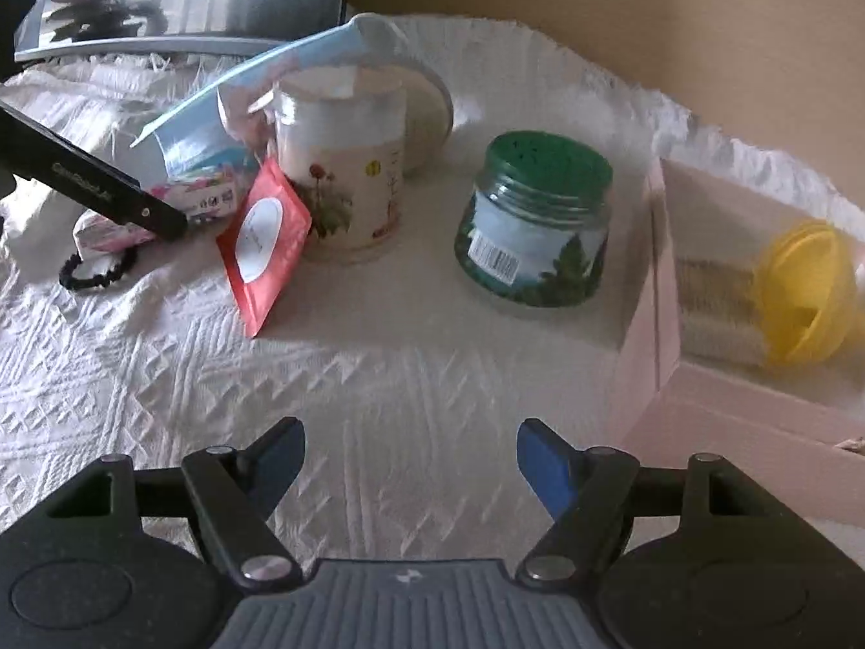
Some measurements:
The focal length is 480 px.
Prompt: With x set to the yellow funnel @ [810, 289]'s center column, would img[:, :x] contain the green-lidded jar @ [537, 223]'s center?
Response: Yes.

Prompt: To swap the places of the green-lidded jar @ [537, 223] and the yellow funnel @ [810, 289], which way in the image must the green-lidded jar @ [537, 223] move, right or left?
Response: Right.

